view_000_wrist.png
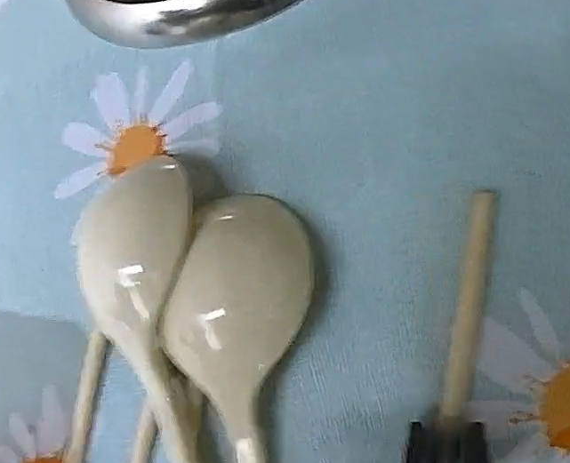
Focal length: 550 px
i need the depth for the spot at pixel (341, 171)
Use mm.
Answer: 132 mm
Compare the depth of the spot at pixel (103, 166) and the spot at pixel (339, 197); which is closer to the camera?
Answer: the spot at pixel (339, 197)
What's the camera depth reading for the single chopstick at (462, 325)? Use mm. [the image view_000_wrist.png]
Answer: 120 mm
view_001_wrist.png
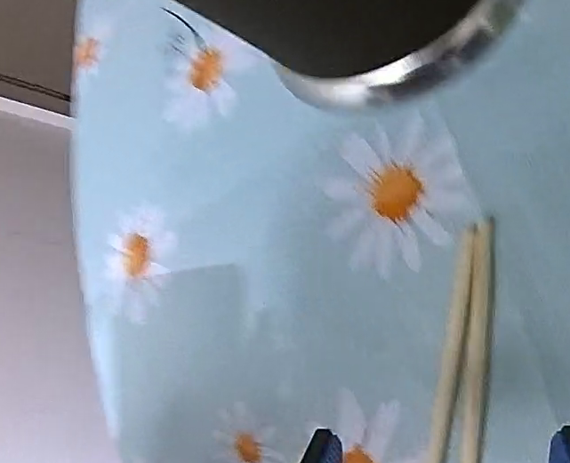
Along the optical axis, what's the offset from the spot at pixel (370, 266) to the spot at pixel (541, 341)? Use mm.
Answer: -42 mm
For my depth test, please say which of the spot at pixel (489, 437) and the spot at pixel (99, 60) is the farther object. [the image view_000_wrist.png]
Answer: the spot at pixel (99, 60)
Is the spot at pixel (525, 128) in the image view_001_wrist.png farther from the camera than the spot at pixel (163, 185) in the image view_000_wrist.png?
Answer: yes
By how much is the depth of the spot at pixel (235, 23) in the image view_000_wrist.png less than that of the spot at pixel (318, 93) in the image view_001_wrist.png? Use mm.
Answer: 66 mm
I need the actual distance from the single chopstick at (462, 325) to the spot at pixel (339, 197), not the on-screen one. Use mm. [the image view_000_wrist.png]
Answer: 42 mm
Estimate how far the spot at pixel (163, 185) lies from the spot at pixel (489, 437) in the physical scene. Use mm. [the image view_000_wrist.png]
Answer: 97 mm
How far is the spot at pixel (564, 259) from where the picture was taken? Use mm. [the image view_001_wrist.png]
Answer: 145 mm
